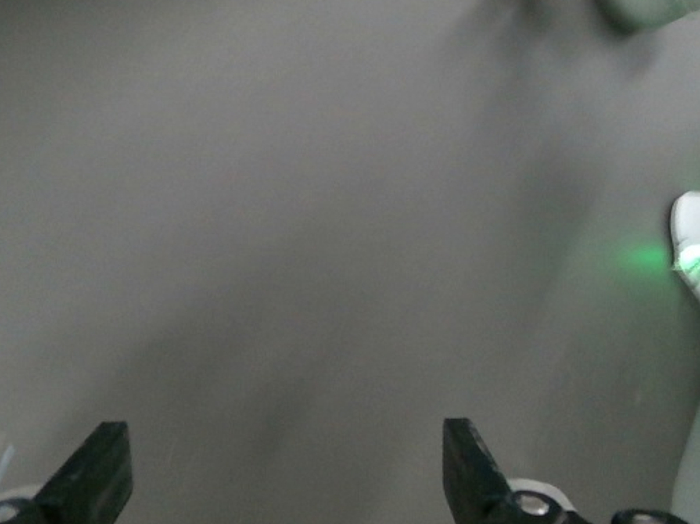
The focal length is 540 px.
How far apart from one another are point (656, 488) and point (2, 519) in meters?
0.94

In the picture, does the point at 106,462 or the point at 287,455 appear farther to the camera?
the point at 287,455

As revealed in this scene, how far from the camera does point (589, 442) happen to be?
73.8 centimetres

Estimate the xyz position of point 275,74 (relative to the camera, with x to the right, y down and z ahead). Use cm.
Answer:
(-7.1, -17.8, 50.1)

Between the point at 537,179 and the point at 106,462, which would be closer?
the point at 106,462

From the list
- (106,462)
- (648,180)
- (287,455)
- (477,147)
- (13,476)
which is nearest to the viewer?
(106,462)

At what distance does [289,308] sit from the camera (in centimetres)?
48.4

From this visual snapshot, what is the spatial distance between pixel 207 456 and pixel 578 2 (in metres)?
0.86

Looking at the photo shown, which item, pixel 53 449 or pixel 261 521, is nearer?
pixel 53 449

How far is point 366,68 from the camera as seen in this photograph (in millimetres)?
572

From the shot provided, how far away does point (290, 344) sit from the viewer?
0.48 meters

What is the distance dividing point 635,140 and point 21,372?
0.95 metres

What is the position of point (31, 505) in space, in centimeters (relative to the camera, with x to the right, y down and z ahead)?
(-6.5, 4.9, 10.6)

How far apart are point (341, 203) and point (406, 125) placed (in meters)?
0.14

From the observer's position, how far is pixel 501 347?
2.141 feet

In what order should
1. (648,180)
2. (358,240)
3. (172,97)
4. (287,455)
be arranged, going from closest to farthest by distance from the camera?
(172,97) < (287,455) < (358,240) < (648,180)

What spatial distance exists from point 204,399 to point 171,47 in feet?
0.96

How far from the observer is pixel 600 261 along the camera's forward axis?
80.7 centimetres

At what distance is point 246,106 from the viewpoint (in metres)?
0.48

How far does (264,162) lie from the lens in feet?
1.59

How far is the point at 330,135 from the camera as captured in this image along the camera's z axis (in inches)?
21.00

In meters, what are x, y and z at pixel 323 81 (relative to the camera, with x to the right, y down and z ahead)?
(-0.027, -0.182, 0.535)

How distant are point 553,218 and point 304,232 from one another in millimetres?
407
